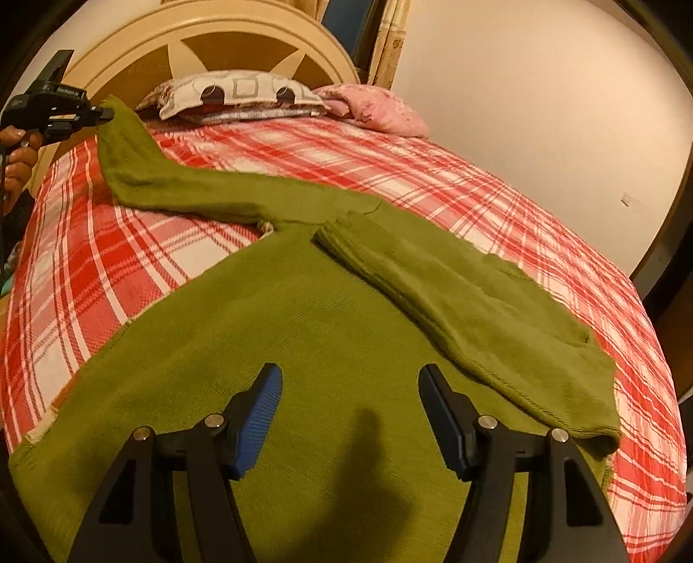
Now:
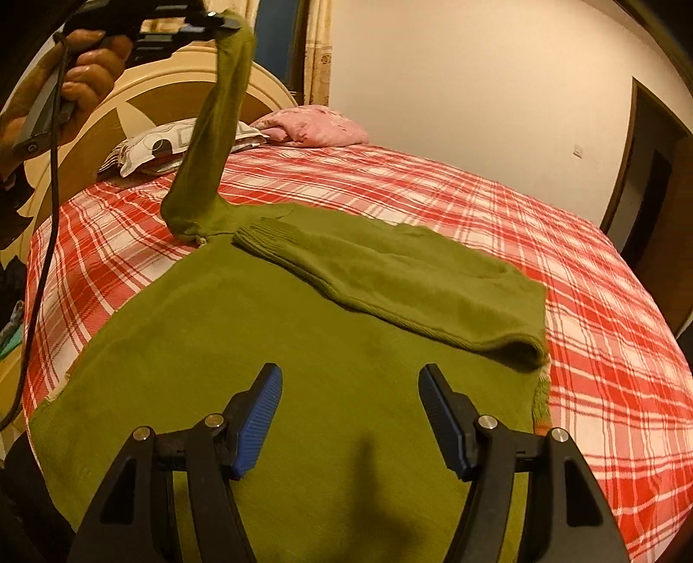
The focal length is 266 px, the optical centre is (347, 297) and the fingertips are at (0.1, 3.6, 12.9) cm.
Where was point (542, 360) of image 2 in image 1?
[613, 450]
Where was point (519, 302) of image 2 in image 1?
[600, 381]
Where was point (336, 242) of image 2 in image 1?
[443, 271]
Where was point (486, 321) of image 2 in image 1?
[581, 403]
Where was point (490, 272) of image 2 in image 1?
[576, 339]
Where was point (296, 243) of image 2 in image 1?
[397, 260]
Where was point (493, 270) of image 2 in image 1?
[579, 336]
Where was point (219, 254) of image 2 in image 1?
[294, 254]
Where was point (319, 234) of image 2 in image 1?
[423, 255]
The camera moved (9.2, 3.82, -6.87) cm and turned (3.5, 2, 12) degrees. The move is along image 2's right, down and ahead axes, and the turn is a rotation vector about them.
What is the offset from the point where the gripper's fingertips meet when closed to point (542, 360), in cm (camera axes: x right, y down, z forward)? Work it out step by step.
In image 1: (613, 450)
Lens distortion: too large to triangulate
Depth ≈ 18.6 cm
Right of the camera ≈ 17.5 cm
Down from the camera ≈ 5.6 cm
From the fingertips = (right, down, depth) − fingertips = (17.5, 5.6, 18.6) − (0.1, 3.6, 12.9) = (17.4, 2.0, 5.7) cm
Between the fingers? no
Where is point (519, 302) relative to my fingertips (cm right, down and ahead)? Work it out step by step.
In image 1: (600, 381)
Lens distortion: too large to triangulate
Depth ≈ 25.0 cm
Right of the camera ≈ 19.0 cm
Down from the camera ≈ 0.6 cm
From the fingertips = (right, down, depth) − fingertips = (19.0, 0.6, 25.0) − (0.1, 3.6, 12.9) = (18.9, -3.0, 12.1) cm
Between the fingers? no
